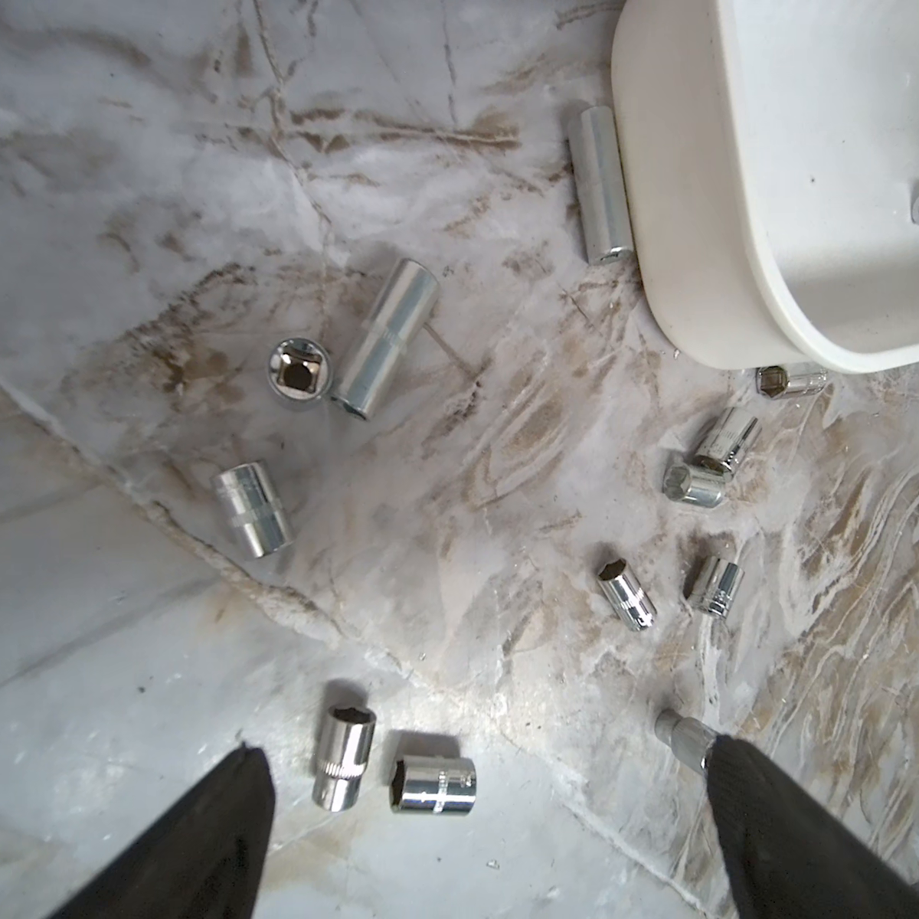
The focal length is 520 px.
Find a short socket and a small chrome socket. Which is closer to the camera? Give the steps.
Short socket: pixel (431, 786), depth: about 16.6 cm
Small chrome socket: pixel (625, 595), depth: about 19.6 cm
Compare the depths: 16.6 < 19.6
Answer: short socket
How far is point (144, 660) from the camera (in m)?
0.147
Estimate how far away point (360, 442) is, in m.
0.169
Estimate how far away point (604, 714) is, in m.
0.208
